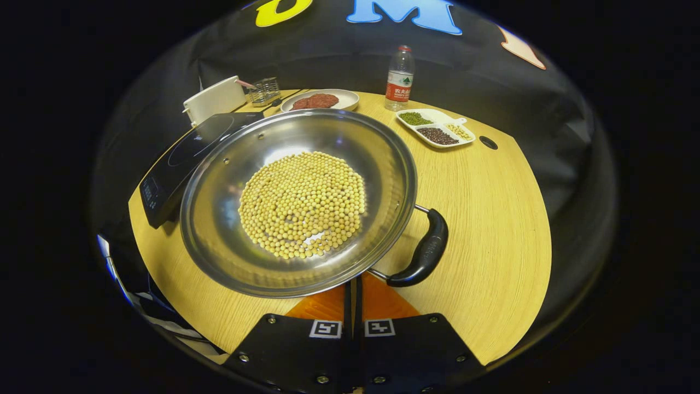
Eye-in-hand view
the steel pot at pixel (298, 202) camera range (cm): 20
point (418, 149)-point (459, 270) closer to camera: point (459, 270)
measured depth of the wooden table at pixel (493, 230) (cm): 19
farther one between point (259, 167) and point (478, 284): point (259, 167)
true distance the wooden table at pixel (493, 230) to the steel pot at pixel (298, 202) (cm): 27
